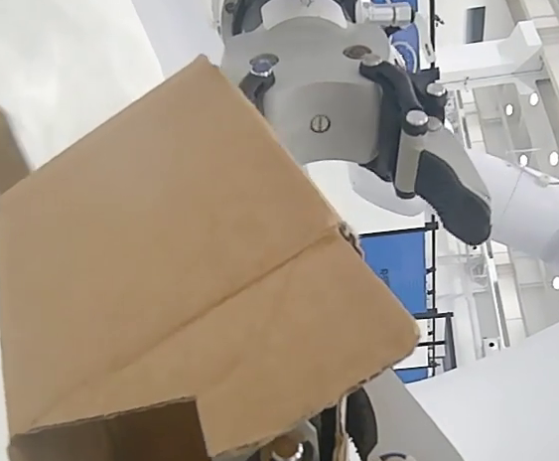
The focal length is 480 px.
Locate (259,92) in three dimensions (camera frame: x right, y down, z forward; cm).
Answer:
(-0.7, -5.0, 19.4)

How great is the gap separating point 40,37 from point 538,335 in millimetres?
510

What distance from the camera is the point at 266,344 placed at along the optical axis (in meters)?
0.081

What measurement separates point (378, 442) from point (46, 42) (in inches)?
18.55

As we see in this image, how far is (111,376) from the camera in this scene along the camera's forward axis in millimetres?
88

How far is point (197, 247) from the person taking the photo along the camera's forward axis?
0.336 feet

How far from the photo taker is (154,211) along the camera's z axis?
115 millimetres

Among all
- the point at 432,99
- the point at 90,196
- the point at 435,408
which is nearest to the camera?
the point at 90,196

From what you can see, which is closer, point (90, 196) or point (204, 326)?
point (204, 326)

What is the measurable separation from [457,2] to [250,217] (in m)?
7.198

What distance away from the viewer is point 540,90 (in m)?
5.741

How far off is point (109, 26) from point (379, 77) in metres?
0.462

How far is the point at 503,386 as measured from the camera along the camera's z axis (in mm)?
393

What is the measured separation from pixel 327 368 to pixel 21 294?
0.074 m

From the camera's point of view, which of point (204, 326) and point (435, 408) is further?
point (435, 408)

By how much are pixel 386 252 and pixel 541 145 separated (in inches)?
116.47

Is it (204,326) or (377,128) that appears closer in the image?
(204,326)

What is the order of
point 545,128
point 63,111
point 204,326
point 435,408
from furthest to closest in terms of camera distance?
point 545,128 > point 63,111 > point 435,408 > point 204,326

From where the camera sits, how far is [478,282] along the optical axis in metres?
5.240

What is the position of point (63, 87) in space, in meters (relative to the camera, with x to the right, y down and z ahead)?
(-0.187, -0.121, 0.475)

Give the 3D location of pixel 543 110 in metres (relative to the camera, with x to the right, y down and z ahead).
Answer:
(3.120, -1.448, 5.675)

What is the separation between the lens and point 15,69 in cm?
41.7

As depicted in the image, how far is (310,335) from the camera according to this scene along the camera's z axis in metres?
0.080
